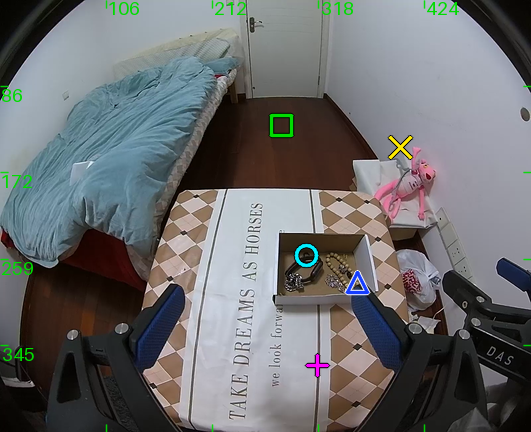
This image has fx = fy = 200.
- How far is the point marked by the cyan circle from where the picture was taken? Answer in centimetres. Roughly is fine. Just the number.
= 40
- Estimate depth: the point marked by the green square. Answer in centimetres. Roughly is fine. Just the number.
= 164
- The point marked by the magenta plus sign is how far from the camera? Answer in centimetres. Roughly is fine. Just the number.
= 29
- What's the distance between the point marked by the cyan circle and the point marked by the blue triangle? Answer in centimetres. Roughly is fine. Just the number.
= 12
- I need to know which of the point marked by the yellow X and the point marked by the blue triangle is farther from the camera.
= point marked by the yellow X
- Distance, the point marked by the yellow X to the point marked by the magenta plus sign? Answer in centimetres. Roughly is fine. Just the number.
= 116
